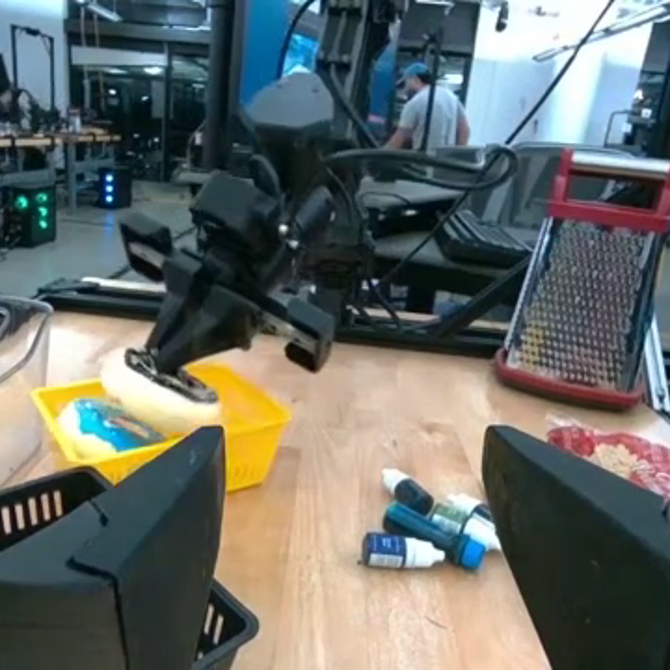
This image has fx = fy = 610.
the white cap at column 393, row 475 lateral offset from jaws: 60 millimetres right
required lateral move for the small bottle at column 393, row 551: right
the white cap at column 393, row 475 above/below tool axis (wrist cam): 189 millimetres down
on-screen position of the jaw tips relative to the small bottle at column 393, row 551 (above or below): above
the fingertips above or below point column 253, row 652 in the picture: above
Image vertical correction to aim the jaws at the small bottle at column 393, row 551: down
